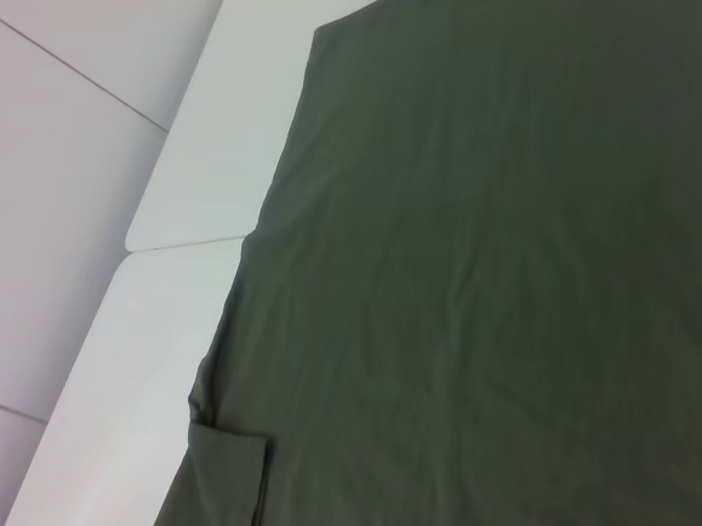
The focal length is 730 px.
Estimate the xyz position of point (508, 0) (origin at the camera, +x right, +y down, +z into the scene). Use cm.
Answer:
(12.3, -20.5, 57.3)

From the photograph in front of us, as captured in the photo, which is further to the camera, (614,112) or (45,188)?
(45,188)

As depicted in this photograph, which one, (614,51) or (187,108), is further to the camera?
(187,108)

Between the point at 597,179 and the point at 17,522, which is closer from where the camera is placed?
the point at 597,179

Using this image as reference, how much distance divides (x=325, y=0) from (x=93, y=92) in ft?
1.02

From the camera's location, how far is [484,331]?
0.44 m

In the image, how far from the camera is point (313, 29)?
78.2 cm

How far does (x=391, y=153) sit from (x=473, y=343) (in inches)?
8.02

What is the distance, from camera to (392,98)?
2.047 ft

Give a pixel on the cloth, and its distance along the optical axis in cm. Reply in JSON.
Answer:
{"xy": [506, 262], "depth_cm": 45.6}

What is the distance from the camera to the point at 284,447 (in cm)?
52.1

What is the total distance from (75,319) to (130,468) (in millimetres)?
302

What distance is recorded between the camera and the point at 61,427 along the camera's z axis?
2.540ft

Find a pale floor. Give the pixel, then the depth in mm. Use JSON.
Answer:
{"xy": [45, 165], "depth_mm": 863}

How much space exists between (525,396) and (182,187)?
538 mm

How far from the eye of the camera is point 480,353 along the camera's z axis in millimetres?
439

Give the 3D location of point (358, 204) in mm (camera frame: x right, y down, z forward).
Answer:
(6, -47, 590)

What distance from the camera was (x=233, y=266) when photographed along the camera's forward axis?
0.68m

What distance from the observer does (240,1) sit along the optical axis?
95.0cm
